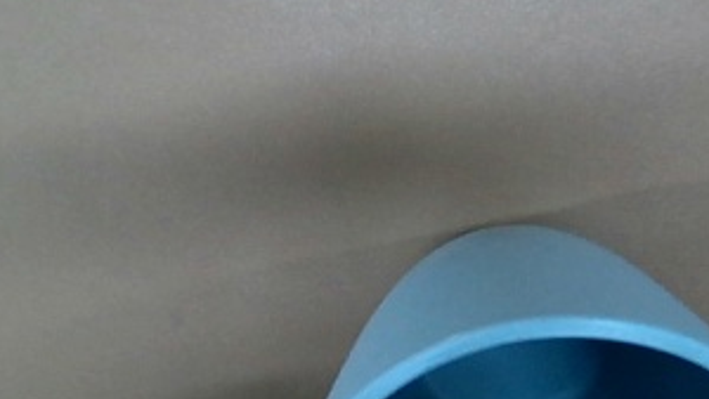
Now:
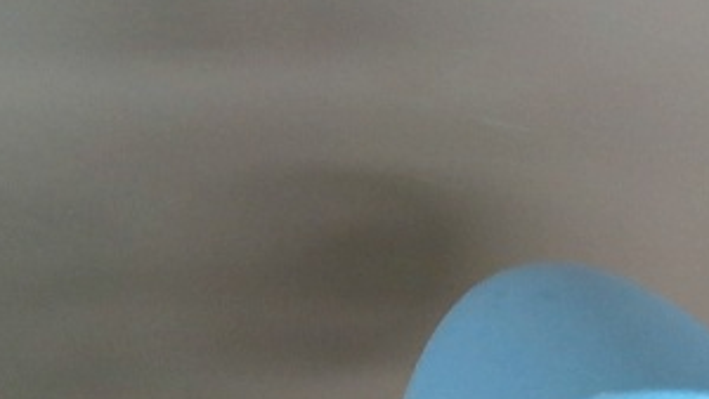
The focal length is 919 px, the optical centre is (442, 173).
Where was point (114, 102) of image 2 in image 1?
out of view
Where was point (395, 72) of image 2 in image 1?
out of view
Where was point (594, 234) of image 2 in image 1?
out of view
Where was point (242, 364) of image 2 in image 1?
out of view
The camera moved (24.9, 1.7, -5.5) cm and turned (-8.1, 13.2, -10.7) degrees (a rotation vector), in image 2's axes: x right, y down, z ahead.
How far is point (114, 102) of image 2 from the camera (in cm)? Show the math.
Match in image 1: out of view, so can't triangulate
Depth ≈ 30.6 cm
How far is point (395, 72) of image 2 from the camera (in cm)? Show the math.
Match in image 1: out of view, so can't triangulate
Depth ≈ 32.0 cm
